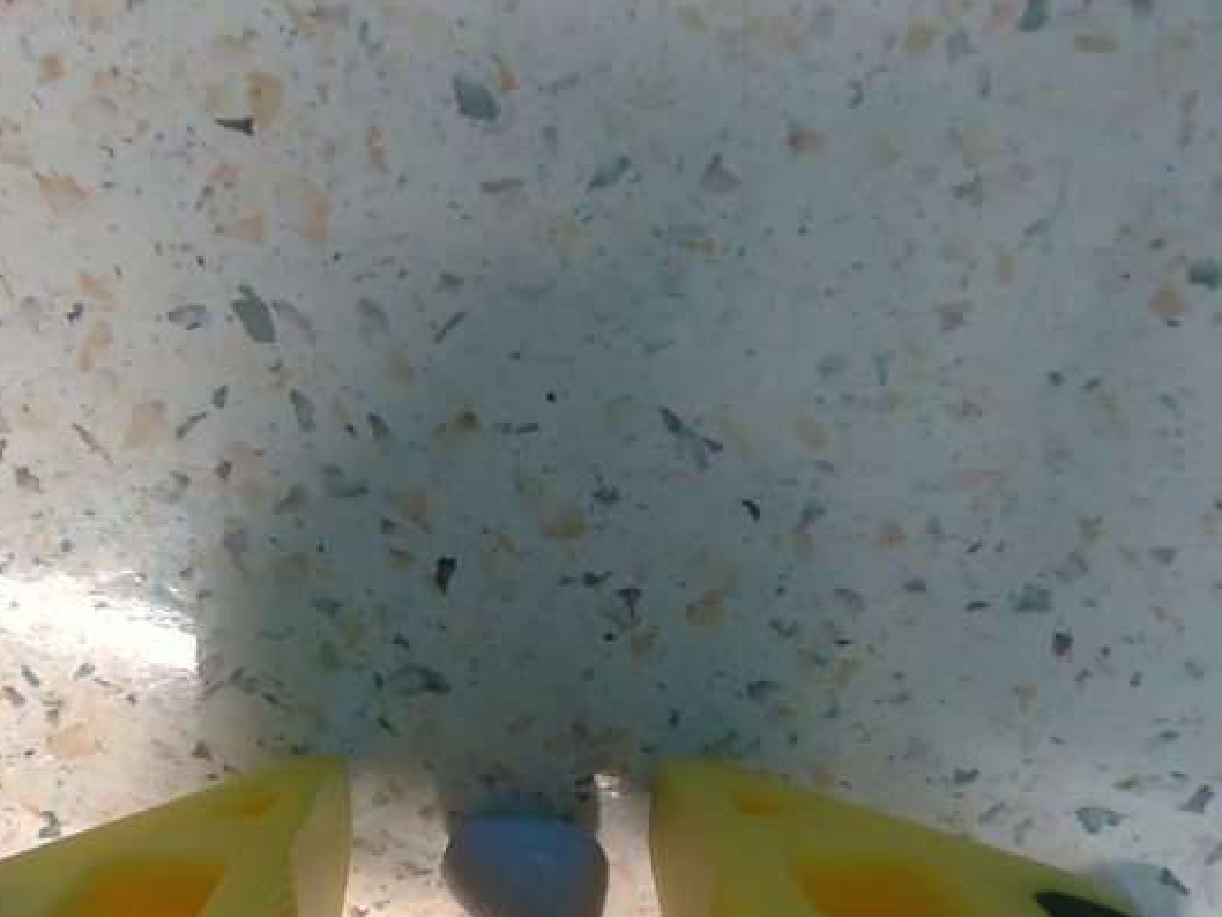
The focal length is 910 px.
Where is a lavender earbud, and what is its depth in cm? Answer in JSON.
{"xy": [530, 876], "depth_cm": 8.6}
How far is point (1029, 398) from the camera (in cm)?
7.9
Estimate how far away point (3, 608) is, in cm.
8.9
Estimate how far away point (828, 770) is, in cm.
9.1
